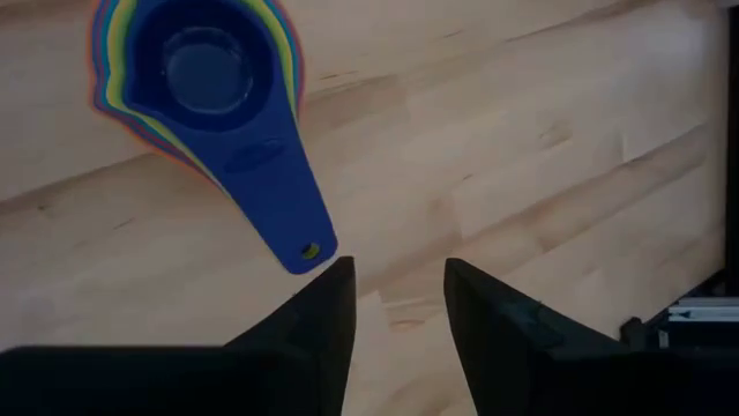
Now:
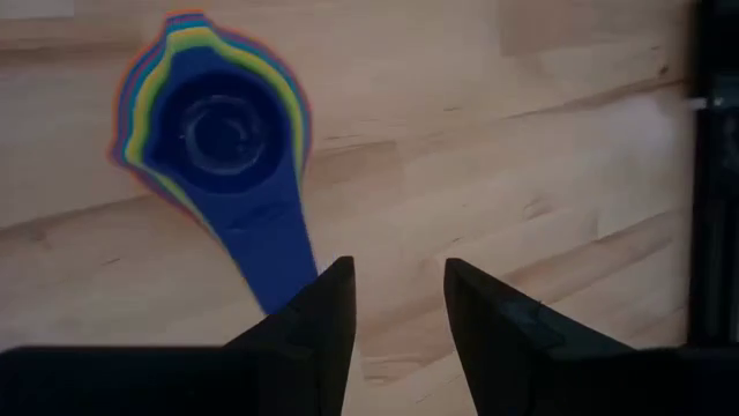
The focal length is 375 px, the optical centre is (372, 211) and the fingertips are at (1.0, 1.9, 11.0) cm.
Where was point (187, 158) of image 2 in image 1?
[171, 97]
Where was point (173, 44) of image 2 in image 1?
out of view
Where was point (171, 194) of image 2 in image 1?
[164, 139]
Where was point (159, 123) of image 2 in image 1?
[135, 57]
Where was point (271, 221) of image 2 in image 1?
[270, 161]
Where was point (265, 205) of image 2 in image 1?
[261, 142]
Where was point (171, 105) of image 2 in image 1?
[146, 37]
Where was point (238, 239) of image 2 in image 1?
[238, 181]
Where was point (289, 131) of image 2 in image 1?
[276, 60]
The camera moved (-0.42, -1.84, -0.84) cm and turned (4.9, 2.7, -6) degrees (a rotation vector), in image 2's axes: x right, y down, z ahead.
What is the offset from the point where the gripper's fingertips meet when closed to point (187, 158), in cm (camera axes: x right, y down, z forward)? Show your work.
Same point in image 1: (171, 97)
Lens distortion: small
With the camera's turn undone = (171, 97) rotated by (-4.9, -2.7, 6) degrees = (165, 108)
Disparity in y = 108 - 158 = -50 px
Pixels from centre = 108 - 211 = -103 px
Depth = (focal length * move down - pixels from centre * move ahead) / disparity = (375 * (-1.84) - (-103) * (-0.84)) / (-50) = (-690 - 86.52) / (-50) = -776.52 / (-50) = 15.5 cm
Right of the camera = (x - centre x) * depth / focal length = (187 - 372) * 15.5 / 375 = -7.6 cm
Down from the camera = (y - centre y) * depth / focal length = (158 - 211) * 15.5 / 375 = -2.2 cm
Offset = (right, down, depth) - fingertips = (-7.6, -2.2, 15.5) - (1.0, 1.9, 11.0) = (-8.6, -4.1, 4.5) cm
Would the fingertips close on that exact spot? no
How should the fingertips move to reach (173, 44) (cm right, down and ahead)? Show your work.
Same point in image 1: out of view, so can't triangulate
Estimated depth ~ 14.7 cm
Right of the camera = (x - centre x) * depth / focal length = (173 - 372) * 14.7 / 375 = -7.8 cm
Down from the camera = (y - centre y) * depth / focal length = (44 - 211) * 14.7 / 375 = -6.5 cm
Offset = (right, down, depth) - fingertips = (-7.8, -6.5, 14.7) - (1.0, 1.9, 11.0) = (-8.8, -8.4, 3.7) cm
Would the fingertips close on that exact spot? no
